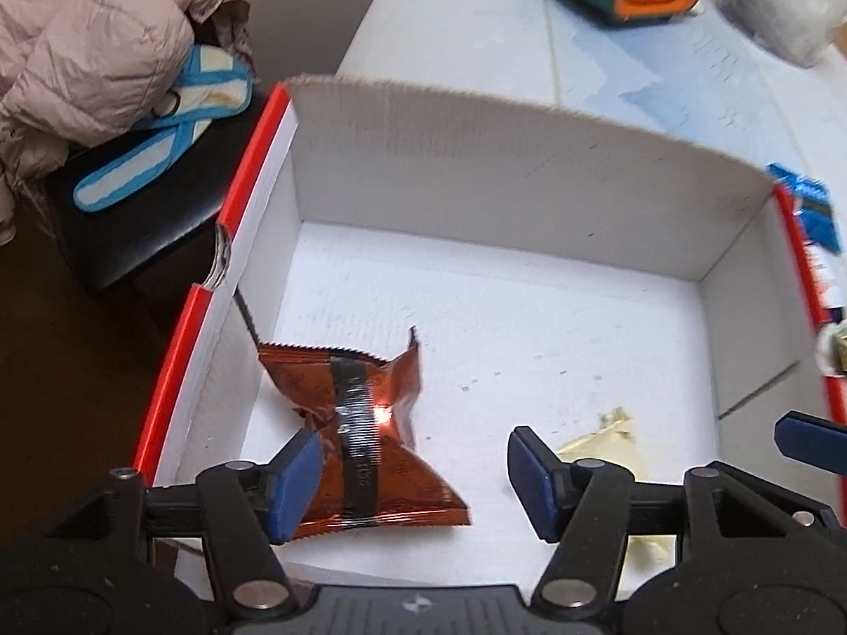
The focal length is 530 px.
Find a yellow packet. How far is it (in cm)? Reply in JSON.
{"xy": [604, 431], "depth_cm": 25.9}
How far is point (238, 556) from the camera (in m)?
0.069
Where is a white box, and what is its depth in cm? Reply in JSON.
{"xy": [518, 177], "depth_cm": 27.5}
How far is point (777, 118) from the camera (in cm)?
45.9
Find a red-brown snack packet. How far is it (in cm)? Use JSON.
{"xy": [362, 438], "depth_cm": 20.8}
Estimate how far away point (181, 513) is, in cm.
8.8
